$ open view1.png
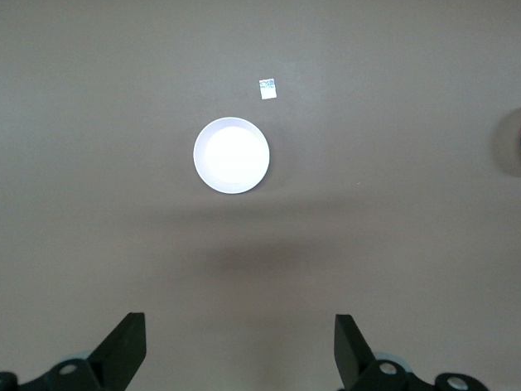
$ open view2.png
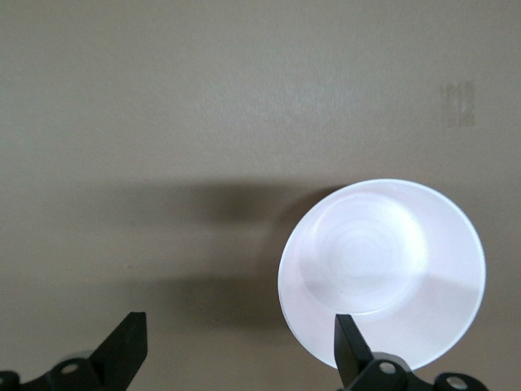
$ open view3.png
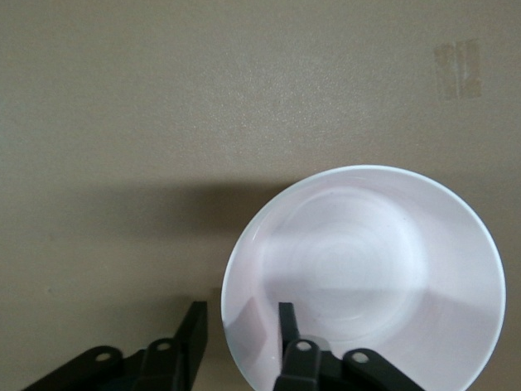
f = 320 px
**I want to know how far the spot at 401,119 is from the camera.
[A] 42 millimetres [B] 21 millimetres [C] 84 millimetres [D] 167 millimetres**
D

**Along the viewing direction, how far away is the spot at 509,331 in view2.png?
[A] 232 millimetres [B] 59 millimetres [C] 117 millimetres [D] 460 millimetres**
A

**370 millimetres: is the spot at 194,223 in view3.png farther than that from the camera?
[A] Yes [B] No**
B

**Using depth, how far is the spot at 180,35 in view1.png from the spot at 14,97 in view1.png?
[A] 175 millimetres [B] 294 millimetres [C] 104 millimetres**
B

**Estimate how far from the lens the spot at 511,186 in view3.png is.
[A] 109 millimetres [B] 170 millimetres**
B

